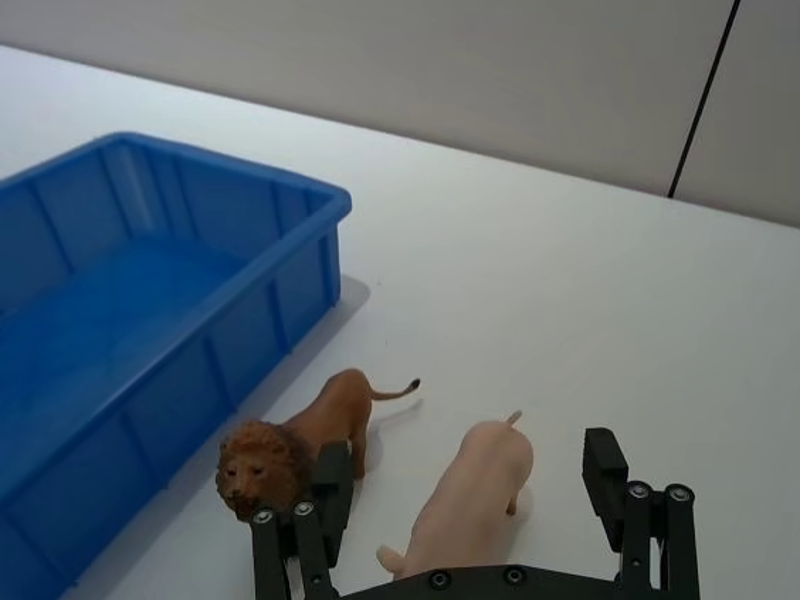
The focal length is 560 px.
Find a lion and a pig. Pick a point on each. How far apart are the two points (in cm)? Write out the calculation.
Lion: at (265, 463), depth ≈ 18.4 cm
Pig: at (458, 528), depth ≈ 19.0 cm
Offset in the image plane ≈ 6.8 cm
Depth offset = 19.0 − 18.4 = 0.6 cm
Total distance = √(offset in the image plane² + depth offset²) = √(6.8² + 0.6²) = 6.8 cm
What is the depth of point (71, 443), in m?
0.181
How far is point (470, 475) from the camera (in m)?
0.205
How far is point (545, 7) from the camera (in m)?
0.441
